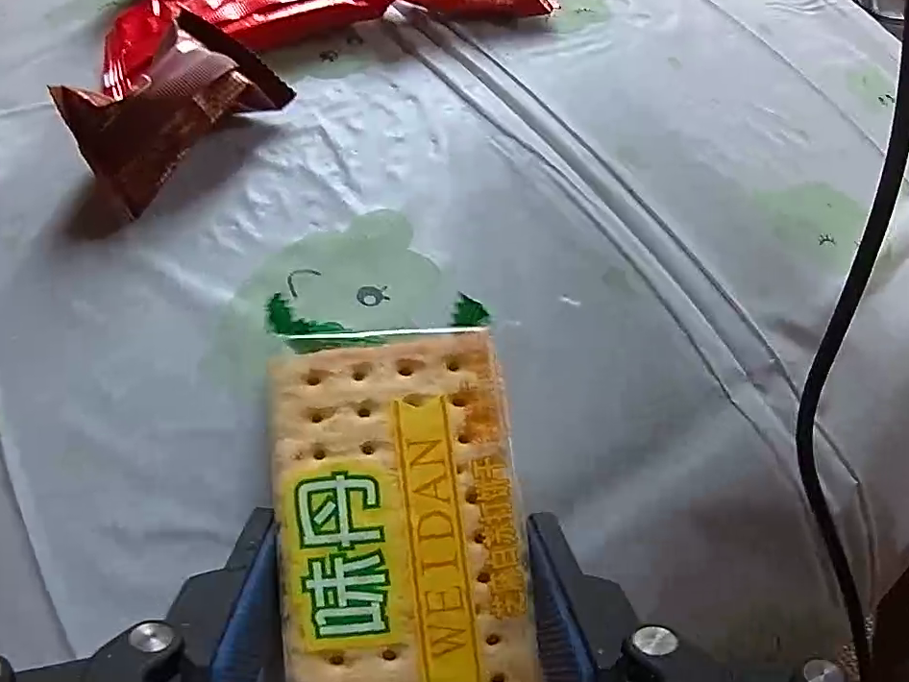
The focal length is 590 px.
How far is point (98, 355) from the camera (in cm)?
14.2
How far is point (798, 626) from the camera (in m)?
0.119
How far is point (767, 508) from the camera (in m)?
0.132
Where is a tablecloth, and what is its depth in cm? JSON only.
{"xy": [646, 238], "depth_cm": 16.5}
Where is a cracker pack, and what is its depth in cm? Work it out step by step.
Position in the image: (401, 546)
Endpoints: (278, 573), (527, 544)
Span in pixels = √((527 - 278)² + (573 - 544)²) = 251 px
Real span ≈ 4.7 cm
Distance from the camera = focal length · real span / span in pixels = 590 · 4.7 / 251 = 11.0 cm
